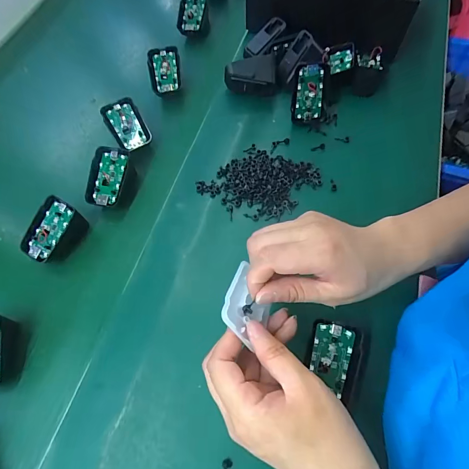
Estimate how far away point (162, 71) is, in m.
0.462
